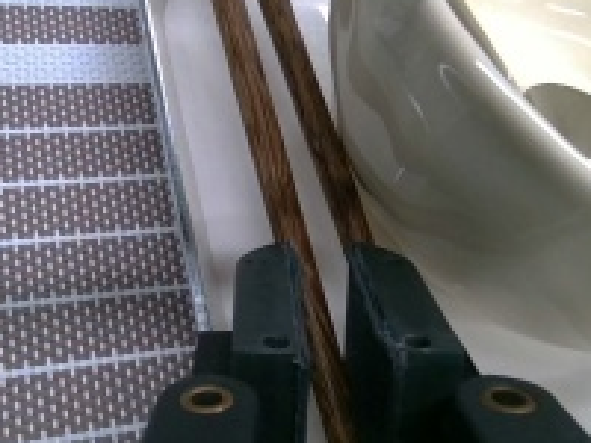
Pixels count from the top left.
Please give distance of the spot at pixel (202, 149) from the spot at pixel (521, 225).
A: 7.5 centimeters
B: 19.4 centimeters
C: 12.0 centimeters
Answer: A
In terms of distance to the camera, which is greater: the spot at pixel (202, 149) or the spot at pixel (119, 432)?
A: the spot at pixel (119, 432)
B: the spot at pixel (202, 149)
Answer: B
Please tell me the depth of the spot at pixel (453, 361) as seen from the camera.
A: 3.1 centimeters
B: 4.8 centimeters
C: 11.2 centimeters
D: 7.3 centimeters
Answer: D
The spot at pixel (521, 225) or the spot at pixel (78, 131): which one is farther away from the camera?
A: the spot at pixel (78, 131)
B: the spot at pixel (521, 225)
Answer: A
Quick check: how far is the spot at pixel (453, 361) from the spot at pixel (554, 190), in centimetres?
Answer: 2.4 centimeters
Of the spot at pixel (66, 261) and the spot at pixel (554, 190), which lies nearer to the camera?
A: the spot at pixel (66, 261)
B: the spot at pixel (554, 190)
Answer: B
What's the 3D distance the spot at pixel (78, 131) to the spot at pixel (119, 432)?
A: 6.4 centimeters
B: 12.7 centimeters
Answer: A
